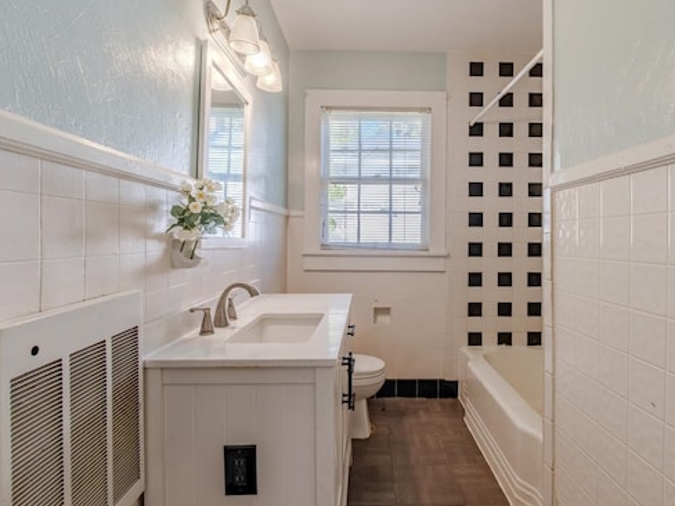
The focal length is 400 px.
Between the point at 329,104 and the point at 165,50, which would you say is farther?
the point at 329,104

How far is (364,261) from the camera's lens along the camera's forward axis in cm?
290

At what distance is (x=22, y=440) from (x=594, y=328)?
4.30 ft

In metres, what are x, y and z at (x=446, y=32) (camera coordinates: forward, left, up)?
(2.58, -0.73, 1.47)

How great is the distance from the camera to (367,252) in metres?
2.89

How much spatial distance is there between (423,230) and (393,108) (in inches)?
35.8

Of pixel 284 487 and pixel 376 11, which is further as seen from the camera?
pixel 376 11

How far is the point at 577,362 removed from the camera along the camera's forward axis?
3.91 feet

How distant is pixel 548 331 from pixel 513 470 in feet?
2.61

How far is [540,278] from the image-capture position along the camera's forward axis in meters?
2.80

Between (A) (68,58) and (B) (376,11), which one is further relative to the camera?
(B) (376,11)

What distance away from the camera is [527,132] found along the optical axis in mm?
2796

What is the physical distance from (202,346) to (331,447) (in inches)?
18.5

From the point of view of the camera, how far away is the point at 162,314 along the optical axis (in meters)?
1.23

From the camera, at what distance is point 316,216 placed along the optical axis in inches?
115

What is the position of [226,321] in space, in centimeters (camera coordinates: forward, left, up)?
(153, 40, -25)

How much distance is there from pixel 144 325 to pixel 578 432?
4.26 feet

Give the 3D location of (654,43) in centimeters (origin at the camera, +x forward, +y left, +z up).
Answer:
(85, -72, 48)

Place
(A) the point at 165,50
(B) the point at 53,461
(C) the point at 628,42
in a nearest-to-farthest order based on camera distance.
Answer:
(B) the point at 53,461, (C) the point at 628,42, (A) the point at 165,50

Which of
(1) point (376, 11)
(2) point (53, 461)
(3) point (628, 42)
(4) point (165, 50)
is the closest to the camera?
(2) point (53, 461)

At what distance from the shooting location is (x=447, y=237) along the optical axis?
2846 mm

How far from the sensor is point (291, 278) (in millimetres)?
2963

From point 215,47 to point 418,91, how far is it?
5.65ft
